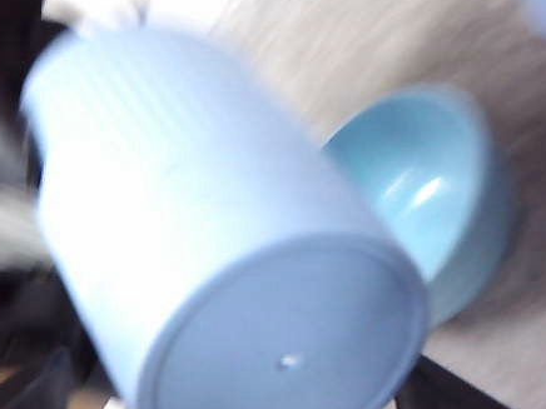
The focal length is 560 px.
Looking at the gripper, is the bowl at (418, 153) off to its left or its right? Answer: right
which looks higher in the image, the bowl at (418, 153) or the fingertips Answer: the bowl at (418, 153)
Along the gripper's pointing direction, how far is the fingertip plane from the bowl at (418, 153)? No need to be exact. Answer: 7in
